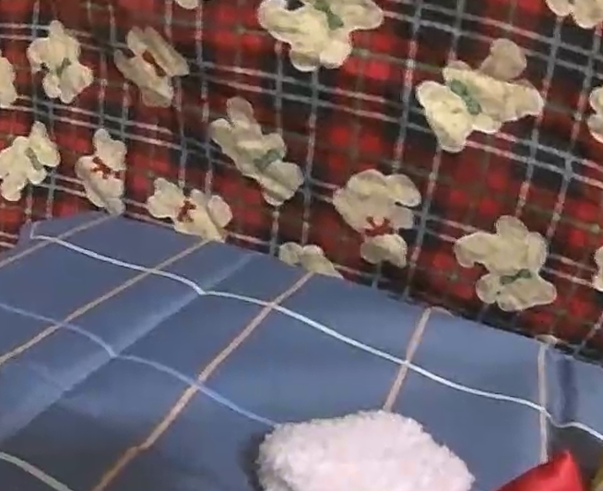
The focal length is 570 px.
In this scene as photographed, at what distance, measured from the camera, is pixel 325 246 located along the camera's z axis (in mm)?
429

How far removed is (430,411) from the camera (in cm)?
29.2

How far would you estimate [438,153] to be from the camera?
0.355 m

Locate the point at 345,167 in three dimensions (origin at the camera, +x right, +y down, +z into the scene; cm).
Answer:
(3.0, -5.4, 38.6)

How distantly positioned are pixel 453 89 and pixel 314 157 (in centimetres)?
10.8

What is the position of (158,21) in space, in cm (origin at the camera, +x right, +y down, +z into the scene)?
(-9.8, -16.5, 37.7)

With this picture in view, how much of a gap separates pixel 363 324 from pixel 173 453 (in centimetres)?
17.3

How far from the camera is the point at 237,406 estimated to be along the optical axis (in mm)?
262

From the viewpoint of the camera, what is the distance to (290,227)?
1.419ft

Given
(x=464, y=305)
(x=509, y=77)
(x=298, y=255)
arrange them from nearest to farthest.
(x=509, y=77) < (x=464, y=305) < (x=298, y=255)

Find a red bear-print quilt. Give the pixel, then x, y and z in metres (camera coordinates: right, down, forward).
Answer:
(444, 2), at (0.089, -0.152, 0.318)

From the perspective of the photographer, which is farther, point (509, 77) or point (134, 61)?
point (134, 61)

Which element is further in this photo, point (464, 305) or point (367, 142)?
point (464, 305)

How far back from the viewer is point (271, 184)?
16.46 inches

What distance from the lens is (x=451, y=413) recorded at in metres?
0.293

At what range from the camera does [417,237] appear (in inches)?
15.36

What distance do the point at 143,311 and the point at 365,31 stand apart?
0.733 feet

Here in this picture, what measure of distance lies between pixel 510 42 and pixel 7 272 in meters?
0.352
